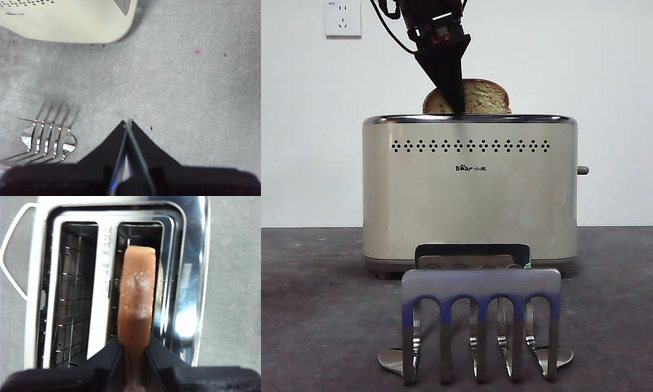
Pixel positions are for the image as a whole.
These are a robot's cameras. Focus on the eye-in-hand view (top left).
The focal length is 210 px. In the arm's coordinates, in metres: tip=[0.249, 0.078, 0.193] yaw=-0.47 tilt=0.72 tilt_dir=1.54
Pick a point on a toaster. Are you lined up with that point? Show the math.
Toaster: pixel (71, 16)
Spot straight below the gripper: (173, 134)
Gap right in the image: about -0.099 m
Gap up in the image: about 0.137 m
Image right, in the arm's axes = (cos(yaw), sin(yaw)) = (cos(-0.47), sin(-0.47)) = (0.892, -0.453)
Image up, in the arm's axes = (-sin(yaw), cos(yaw)) = (0.453, 0.892)
Move = gap right * image right + gap up * image up = -0.099 * (0.892, -0.453) + 0.137 * (0.453, 0.892) = (-0.026, 0.167) m
Goal = tip + move = (0.249, 0.078) + (-0.026, 0.167) = (0.223, 0.245) m
Length of the move = sqrt((-0.026)^2 + 0.167^2) = 0.169 m
Lined up (within 0.02 m)? 0.169 >= 0.02, so no
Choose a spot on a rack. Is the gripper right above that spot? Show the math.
Rack: pixel (44, 138)
Spot straight below the gripper: (173, 134)
Gap right in the image: about -0.226 m
Gap up in the image: about -0.006 m
Image right, in the arm's axes = (cos(yaw), sin(yaw)) = (cos(-0.47), sin(-0.47)) = (0.892, -0.453)
Image up, in the arm's axes = (-sin(yaw), cos(yaw)) = (0.453, 0.892)
Move = gap right * image right + gap up * image up = -0.226 * (0.892, -0.453) + (-0.006) * (0.453, 0.892) = (-0.204, 0.097) m
Goal = tip + move = (0.249, 0.078) + (-0.204, 0.097) = (0.045, 0.175) m
Length of the move = sqrt((-0.204)^2 + 0.097^2) = 0.226 m
Lined up (within 0.02 m)? 0.226 >= 0.02, so no
